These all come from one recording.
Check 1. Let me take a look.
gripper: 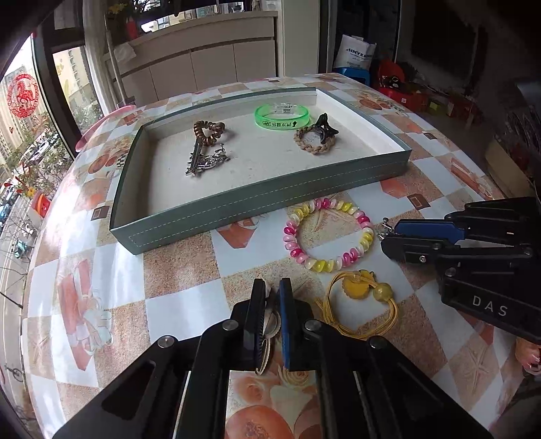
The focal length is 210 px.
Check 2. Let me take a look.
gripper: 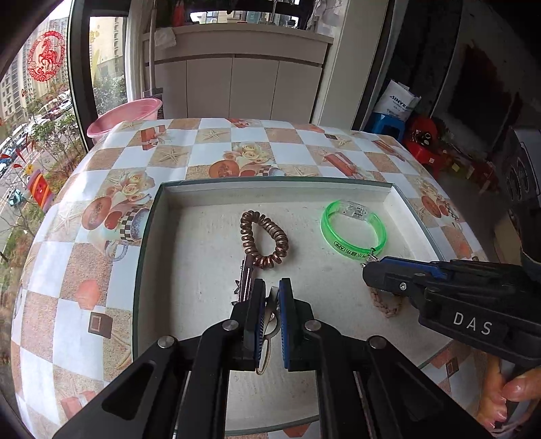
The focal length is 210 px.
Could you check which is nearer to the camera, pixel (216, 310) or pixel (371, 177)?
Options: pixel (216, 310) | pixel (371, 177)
pixel (216, 310)
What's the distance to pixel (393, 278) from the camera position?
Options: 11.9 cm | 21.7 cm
11.9 cm
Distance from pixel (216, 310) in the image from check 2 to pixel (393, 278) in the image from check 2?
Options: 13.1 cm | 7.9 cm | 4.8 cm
13.1 cm
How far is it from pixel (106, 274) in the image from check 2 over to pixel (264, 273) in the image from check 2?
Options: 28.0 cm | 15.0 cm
15.0 cm
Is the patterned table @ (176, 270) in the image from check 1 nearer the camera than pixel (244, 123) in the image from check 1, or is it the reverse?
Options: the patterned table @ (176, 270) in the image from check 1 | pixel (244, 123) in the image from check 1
the patterned table @ (176, 270) in the image from check 1
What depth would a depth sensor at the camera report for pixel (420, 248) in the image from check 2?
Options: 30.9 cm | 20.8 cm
20.8 cm
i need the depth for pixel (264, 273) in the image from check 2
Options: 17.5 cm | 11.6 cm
17.5 cm
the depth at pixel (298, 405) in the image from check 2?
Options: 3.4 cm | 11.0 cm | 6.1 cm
11.0 cm
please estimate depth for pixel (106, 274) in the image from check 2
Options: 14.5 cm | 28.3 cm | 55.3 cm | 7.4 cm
14.5 cm
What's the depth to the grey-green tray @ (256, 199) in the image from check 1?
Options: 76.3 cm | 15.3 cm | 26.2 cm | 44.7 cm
15.3 cm
